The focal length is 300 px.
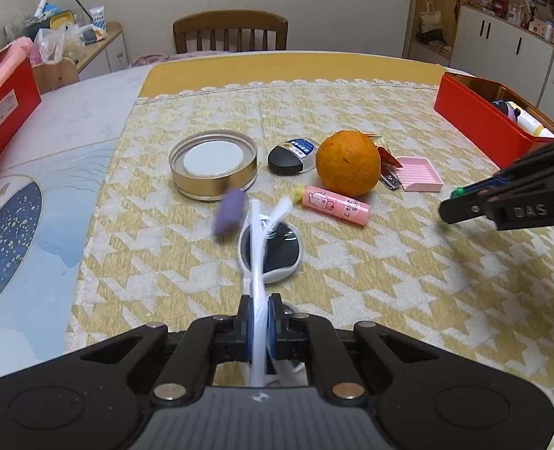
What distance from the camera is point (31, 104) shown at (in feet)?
1.344

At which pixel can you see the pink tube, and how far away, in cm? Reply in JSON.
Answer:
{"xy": [337, 204], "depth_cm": 22.7}

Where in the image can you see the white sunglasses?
[263, 252]

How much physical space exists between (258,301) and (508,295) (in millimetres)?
202

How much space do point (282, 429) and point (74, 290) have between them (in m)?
0.200

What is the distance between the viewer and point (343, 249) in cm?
21.6

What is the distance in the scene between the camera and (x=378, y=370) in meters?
0.071

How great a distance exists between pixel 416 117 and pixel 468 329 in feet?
1.011

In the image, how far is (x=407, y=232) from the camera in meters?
0.229

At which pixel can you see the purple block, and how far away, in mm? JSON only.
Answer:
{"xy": [227, 217], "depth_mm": 212}

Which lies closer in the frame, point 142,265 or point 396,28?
point 142,265

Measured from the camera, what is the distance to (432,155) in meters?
0.312

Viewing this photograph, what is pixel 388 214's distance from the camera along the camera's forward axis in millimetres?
242

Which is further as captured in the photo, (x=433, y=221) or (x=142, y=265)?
(x=433, y=221)

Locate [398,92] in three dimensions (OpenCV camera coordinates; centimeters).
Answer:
(20.0, -21.5, 43.5)

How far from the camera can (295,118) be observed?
349 millimetres

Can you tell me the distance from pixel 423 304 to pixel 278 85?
1.193 ft

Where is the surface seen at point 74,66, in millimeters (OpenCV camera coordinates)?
(-431, -349, 484)

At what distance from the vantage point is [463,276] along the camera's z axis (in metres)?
0.200

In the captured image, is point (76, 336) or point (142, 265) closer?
point (76, 336)
